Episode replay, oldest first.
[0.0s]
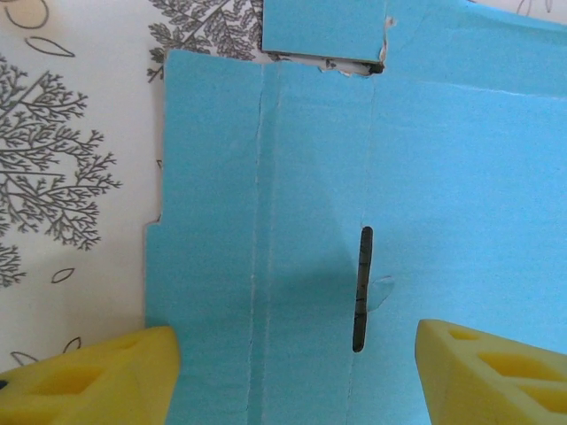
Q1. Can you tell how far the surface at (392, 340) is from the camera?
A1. Approx. 11.4 cm.

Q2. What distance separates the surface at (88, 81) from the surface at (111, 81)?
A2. Approx. 0.5 cm.

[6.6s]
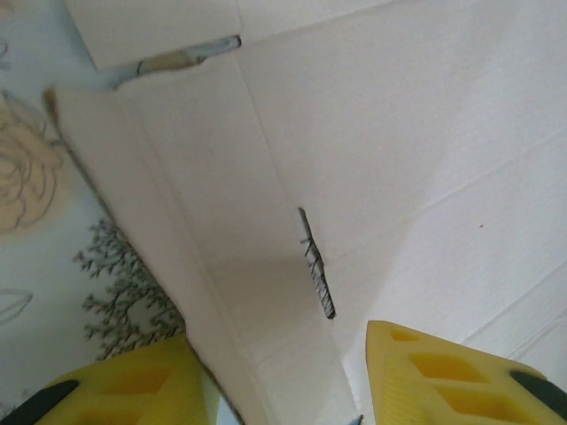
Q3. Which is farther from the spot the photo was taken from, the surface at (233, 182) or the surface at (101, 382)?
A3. The surface at (233, 182).

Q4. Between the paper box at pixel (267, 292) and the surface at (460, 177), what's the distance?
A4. Approx. 9.2 cm.

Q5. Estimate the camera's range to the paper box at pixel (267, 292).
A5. Approx. 11.1 cm.

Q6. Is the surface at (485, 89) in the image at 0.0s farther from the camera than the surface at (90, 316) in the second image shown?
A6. Yes.

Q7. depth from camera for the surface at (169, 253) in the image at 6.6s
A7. Approx. 9.2 cm.

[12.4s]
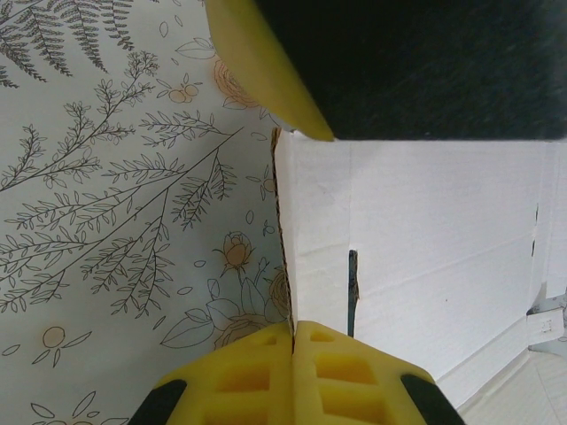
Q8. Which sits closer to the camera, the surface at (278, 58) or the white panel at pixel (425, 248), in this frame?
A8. The surface at (278, 58).

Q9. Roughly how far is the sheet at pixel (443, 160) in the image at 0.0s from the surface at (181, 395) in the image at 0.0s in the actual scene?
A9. Approx. 10.7 cm.

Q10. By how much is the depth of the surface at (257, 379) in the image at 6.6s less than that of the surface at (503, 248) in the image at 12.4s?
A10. 10.1 cm.

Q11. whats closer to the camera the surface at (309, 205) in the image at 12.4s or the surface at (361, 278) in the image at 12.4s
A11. The surface at (309, 205) in the image at 12.4s.

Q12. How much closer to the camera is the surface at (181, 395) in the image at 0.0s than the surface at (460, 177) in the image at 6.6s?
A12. 4.4 cm.

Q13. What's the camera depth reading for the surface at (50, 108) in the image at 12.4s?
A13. Approx. 17.5 cm.

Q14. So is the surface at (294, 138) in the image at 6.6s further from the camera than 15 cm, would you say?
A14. No.

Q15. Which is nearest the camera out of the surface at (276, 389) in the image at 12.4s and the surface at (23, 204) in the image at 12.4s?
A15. The surface at (276, 389) in the image at 12.4s.

